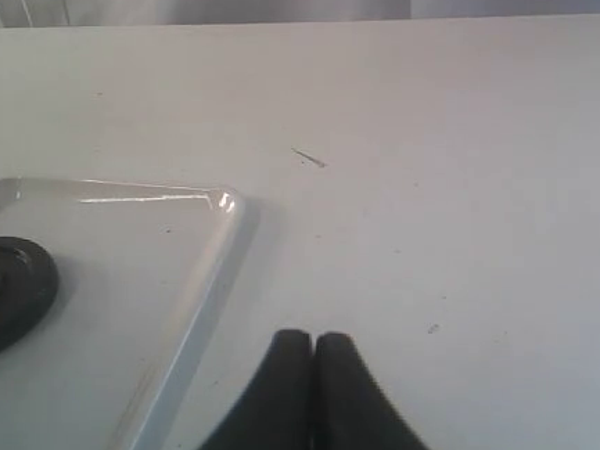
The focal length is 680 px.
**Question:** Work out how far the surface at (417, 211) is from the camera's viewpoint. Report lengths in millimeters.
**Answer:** 436 mm

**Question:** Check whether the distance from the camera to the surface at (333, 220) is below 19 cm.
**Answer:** no

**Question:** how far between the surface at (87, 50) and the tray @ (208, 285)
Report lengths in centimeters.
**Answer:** 42.5 cm

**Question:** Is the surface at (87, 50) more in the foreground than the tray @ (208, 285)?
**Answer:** no

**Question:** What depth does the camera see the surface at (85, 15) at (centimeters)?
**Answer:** 81.0 cm

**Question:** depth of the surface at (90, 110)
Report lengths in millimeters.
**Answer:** 602 mm

